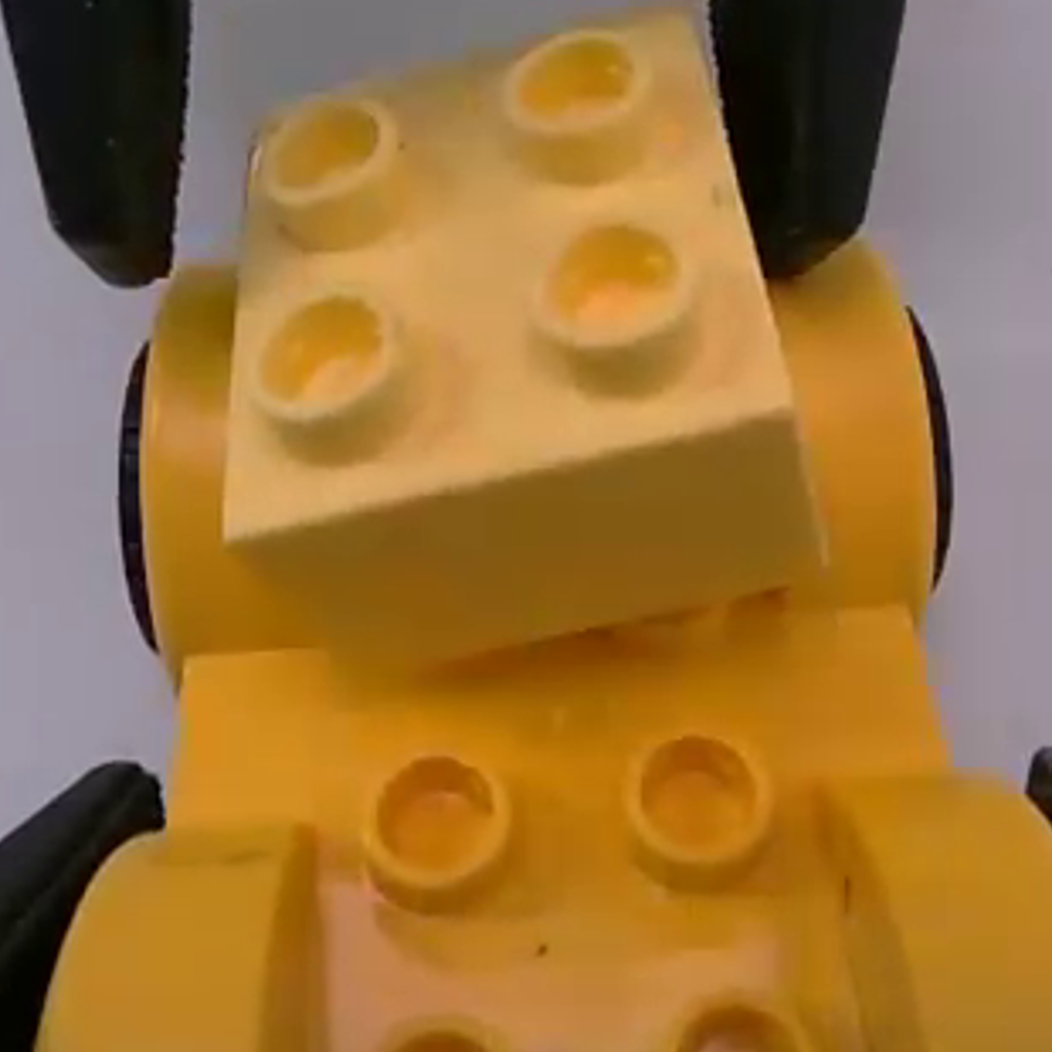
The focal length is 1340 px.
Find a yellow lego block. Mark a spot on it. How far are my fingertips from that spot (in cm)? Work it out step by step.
Where the fingertips would meet: at (587, 836), depth: about 9.5 cm
Yellow lego block: at (517, 432), depth: about 7.4 cm
Forward = object depth - fingertip depth = 7.4 - 9.5 = -2.1 cm
Right of the fingertips: about -0.4 cm
Down from the fingertips: about -3.0 cm
Straight-line distance = sqrt(forward^2 + right^2 + down^2) = sqrt((-2.1)^2 + (-0.4)^2 + (-3.0)^2) = 3.7 cm
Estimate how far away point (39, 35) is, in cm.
8.2
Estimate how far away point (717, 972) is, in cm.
7.8
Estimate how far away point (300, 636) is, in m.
0.092
